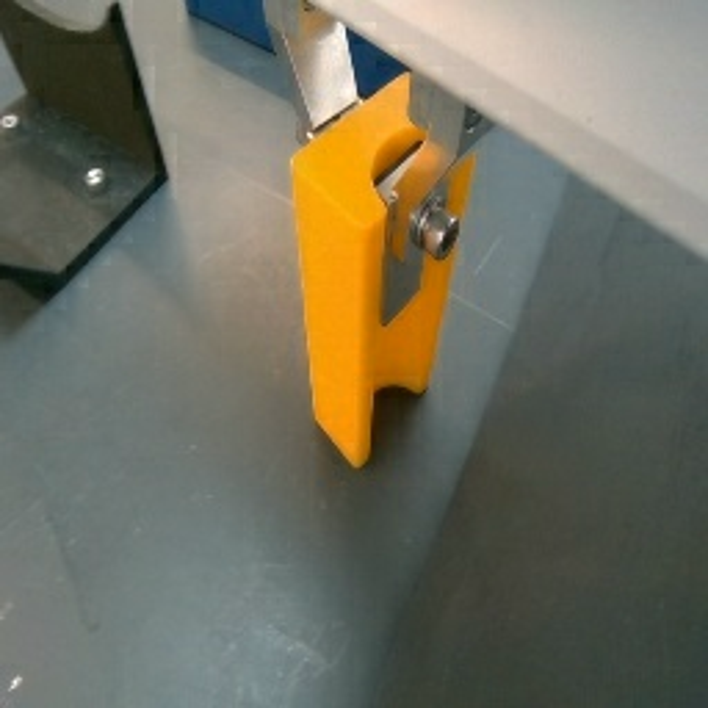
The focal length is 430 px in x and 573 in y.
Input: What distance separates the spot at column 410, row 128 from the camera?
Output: Approximately 4.9 in.
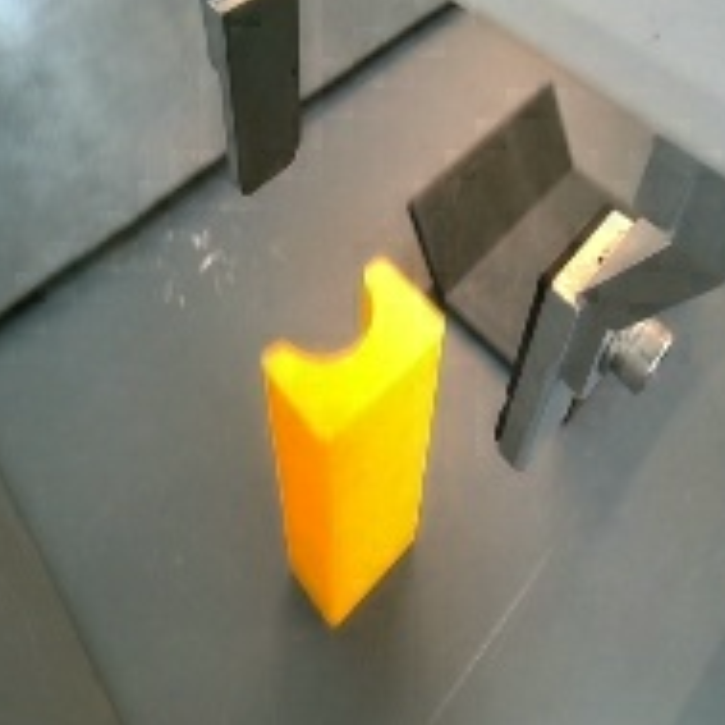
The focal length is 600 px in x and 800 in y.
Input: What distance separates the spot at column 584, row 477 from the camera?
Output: Approximately 10.7 in.
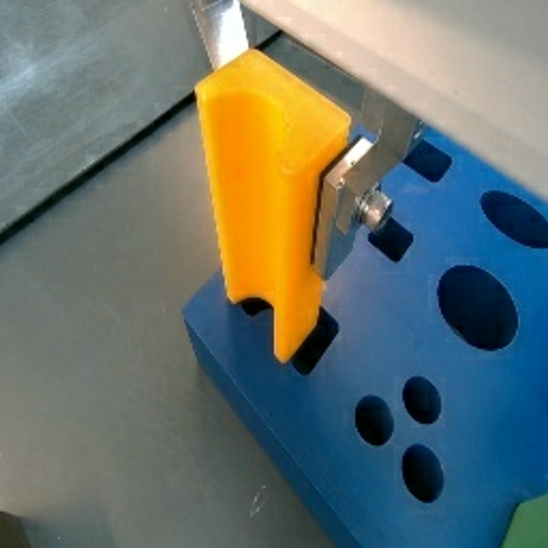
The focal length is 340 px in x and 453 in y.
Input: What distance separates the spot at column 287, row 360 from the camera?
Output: Approximately 7.0 in.
